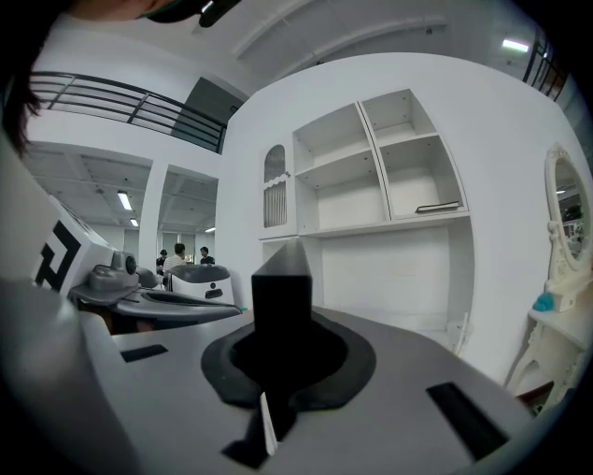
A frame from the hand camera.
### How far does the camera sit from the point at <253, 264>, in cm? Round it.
approx. 125 cm

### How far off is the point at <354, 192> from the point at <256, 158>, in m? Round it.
approx. 1.12 m

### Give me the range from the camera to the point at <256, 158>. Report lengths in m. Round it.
approx. 1.34 m

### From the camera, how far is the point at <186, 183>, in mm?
approx. 2020 mm

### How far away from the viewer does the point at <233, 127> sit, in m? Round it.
approx. 1.85 m

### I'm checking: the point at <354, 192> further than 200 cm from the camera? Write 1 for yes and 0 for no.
0

